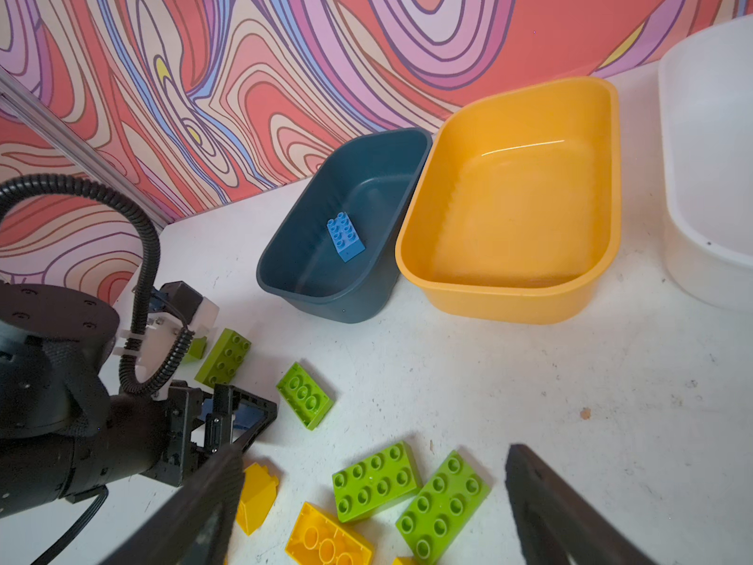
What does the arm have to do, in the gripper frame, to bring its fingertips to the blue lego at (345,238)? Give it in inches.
left 1.0, down 1.9, forward 12.6
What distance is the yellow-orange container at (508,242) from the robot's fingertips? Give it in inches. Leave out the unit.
10.8
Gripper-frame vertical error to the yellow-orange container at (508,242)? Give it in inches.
down 0.9
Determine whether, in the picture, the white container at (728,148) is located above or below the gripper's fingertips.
above
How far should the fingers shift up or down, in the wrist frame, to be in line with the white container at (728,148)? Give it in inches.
up 2.4
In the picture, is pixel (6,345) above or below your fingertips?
above
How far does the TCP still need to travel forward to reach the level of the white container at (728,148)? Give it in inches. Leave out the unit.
8.8
